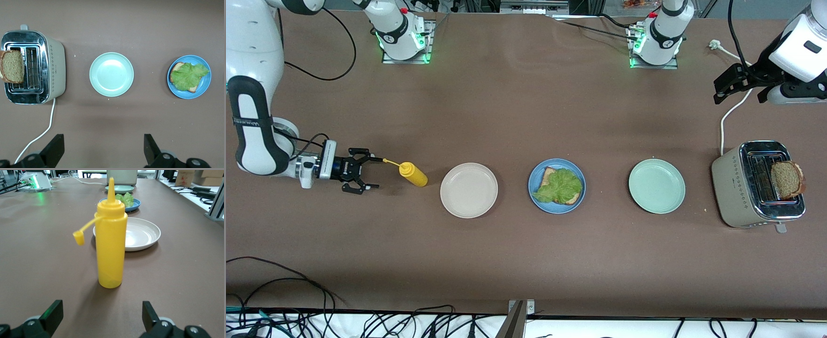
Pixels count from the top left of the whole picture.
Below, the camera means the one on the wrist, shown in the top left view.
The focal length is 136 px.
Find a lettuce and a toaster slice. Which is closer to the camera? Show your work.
Lettuce: at (187, 74), depth ~ 59.2 cm
Toaster slice: at (12, 66), depth ~ 43.1 cm
Depths: 43.1 < 59.2
Closer: toaster slice
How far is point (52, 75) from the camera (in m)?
0.484
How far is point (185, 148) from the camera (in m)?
0.670
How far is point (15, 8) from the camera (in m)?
0.598
